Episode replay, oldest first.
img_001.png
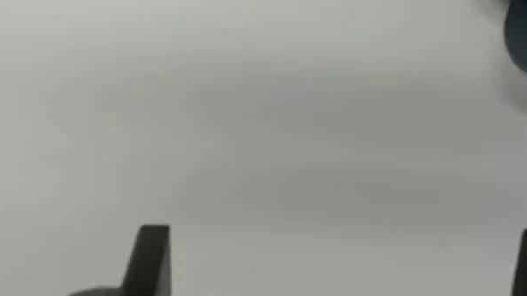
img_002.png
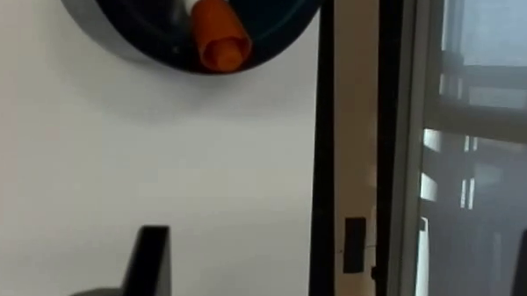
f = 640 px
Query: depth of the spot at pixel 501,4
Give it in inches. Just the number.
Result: 44.8
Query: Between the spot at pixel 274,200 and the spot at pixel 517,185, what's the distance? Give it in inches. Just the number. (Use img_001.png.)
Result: 8.1
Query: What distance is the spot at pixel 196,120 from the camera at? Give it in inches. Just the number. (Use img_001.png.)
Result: 19.4
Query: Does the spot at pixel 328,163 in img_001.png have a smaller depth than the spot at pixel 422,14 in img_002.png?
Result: Yes.
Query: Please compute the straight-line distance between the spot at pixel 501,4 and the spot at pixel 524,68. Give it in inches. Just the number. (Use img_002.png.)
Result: 4.7
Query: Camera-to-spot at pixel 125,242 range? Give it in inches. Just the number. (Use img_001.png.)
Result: 20.6
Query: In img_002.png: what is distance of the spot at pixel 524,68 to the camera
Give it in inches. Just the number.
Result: 43.9
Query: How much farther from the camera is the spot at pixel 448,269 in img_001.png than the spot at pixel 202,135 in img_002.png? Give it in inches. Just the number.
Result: 9.4
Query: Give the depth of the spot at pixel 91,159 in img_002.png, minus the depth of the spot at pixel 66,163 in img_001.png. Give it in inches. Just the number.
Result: -6.9
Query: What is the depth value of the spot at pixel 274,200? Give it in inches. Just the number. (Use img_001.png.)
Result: 20.8
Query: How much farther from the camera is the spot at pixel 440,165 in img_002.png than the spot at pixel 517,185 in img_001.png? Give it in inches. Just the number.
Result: 27.9
